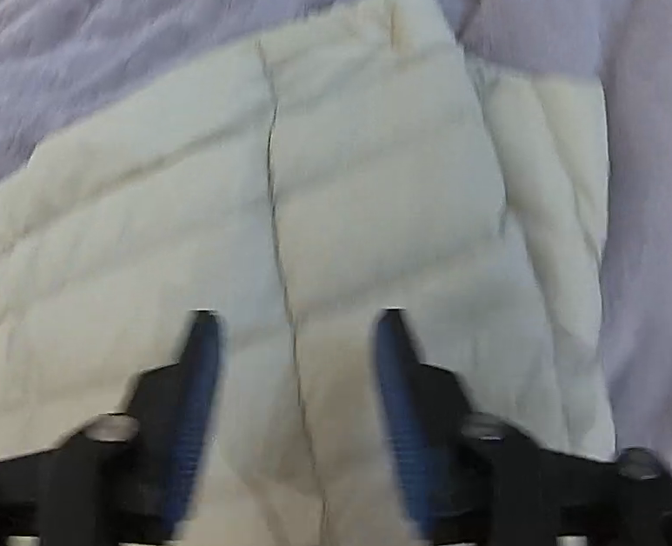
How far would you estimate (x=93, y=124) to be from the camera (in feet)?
0.693

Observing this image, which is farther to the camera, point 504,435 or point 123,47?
point 123,47

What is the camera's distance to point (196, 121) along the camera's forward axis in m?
0.197

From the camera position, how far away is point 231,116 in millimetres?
192

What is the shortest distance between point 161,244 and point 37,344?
0.245 feet

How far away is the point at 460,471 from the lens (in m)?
0.078

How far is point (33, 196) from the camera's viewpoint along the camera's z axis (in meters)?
0.218

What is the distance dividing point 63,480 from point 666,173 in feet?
0.650

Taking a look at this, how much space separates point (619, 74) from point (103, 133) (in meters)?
0.216

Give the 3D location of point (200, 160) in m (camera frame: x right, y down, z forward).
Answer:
(-0.050, -0.041, 0.190)

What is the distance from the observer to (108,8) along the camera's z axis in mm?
357

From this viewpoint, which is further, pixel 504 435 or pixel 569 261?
pixel 569 261

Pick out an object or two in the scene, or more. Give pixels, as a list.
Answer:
- jacket (221, 226)

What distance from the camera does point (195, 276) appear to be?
176 mm

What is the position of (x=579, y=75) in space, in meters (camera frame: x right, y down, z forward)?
(0.096, -0.073, 0.181)

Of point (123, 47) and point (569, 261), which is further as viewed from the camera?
point (123, 47)

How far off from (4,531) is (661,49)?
24.6cm

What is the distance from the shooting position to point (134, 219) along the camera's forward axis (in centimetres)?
19.2
